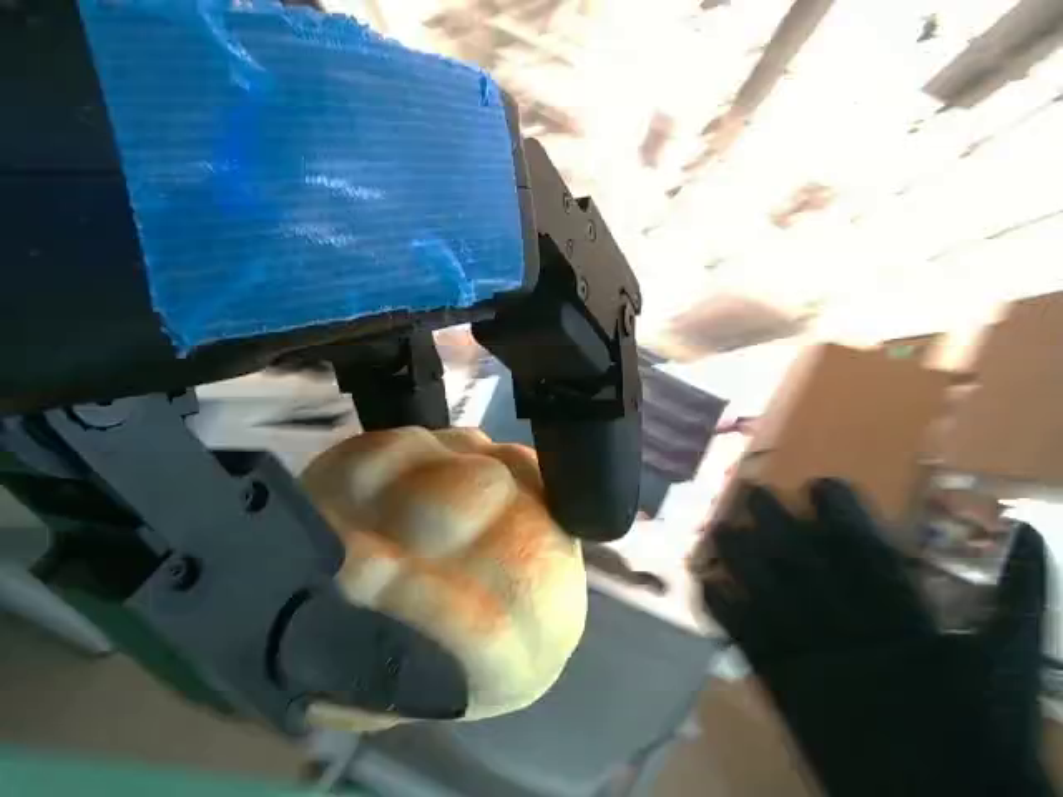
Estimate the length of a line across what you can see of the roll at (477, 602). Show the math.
Real size ≈ 5.9 cm
Edges: (393, 430), (527, 704)
Size in the image = √((527 − 393)² + (704 − 430)²) = 305 px
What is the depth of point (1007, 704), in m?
0.244
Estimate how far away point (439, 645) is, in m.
0.101
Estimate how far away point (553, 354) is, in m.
0.108
